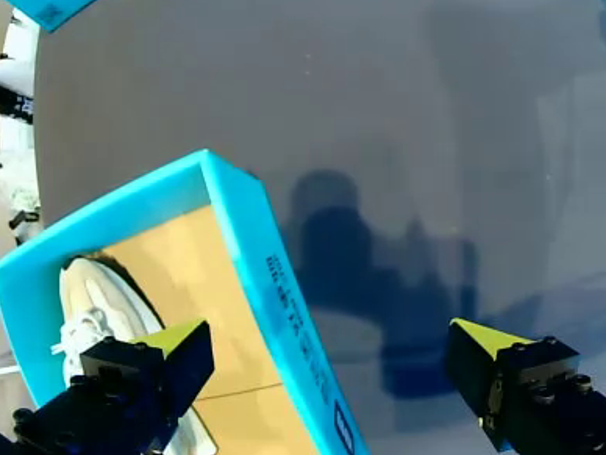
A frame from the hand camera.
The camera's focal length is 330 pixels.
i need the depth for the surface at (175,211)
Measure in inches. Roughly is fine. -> 13in
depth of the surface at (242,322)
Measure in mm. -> 343mm
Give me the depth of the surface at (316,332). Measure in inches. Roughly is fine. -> 13in
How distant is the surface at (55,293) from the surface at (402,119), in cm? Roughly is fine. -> 45cm
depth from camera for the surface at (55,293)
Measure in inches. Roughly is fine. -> 12in
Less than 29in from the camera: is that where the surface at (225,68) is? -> yes
